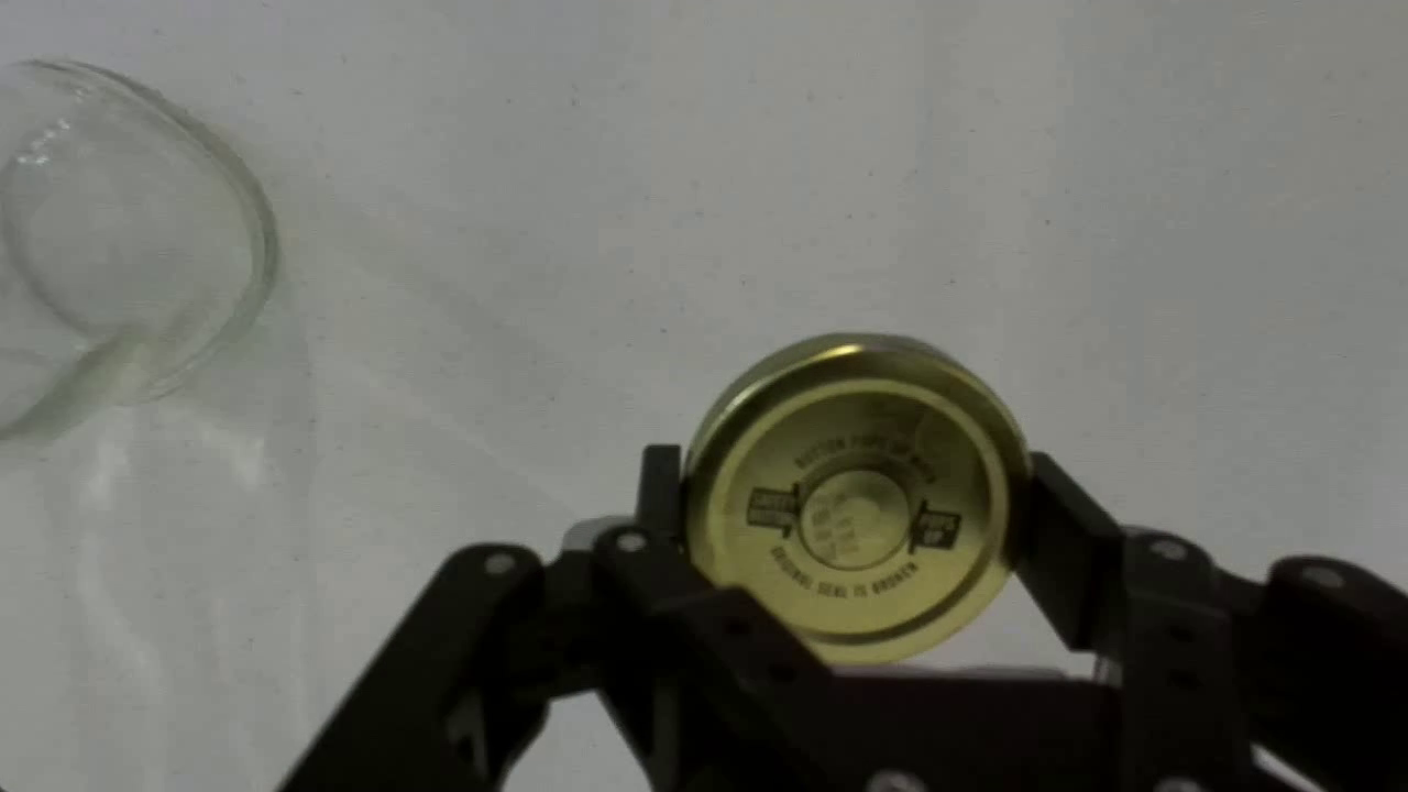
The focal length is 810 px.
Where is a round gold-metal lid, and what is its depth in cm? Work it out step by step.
Pixel: (858, 469)
Opposite edges: (724, 393), (1000, 588)
Apparent size = sqrt((1000 - 724)^2 + (588 - 393)^2) = 338 px
True size ≈ 6.3 cm
Depth = focal length * true size / apparent size = 810 * 6.3 / 338 = 15.1 cm
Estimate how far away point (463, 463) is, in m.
0.28
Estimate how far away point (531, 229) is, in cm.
25.5
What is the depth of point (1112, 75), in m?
0.25
